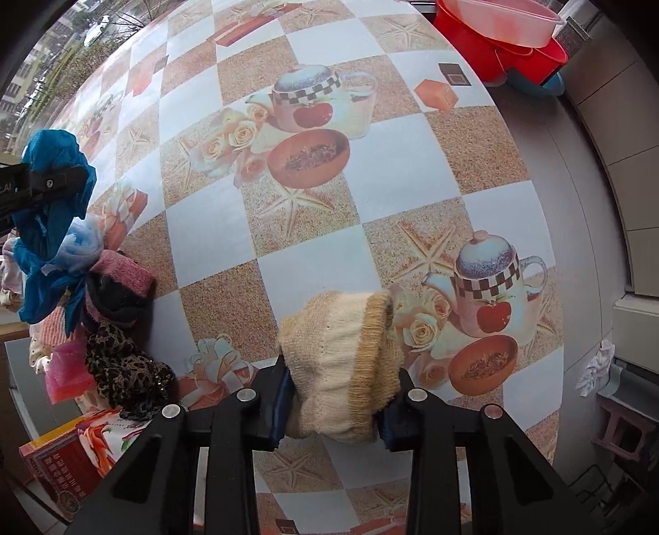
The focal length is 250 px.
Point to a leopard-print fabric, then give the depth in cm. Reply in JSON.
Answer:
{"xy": [123, 371], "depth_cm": 11.2}

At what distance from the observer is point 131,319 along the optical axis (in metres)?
0.140

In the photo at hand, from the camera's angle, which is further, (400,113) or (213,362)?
(213,362)

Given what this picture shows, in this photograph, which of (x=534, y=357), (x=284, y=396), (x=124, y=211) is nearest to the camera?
(x=284, y=396)

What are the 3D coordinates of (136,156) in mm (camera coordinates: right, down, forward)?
(-178, -114, 159)

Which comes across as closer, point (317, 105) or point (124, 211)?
point (317, 105)

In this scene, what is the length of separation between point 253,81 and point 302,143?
0.079 m

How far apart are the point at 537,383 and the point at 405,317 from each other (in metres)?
0.125

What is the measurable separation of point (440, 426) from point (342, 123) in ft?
0.551

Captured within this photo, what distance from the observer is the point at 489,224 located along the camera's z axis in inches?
5.30

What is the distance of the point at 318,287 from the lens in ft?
0.486

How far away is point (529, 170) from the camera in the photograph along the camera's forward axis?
5.02 inches

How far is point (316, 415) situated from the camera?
0.076m

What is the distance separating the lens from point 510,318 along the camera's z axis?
0.136m

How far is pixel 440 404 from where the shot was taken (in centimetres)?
7.0

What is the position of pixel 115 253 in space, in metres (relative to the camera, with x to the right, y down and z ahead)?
(-0.168, -0.021, 0.142)

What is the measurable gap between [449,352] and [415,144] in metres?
0.132

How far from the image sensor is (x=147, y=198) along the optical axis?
16.0cm
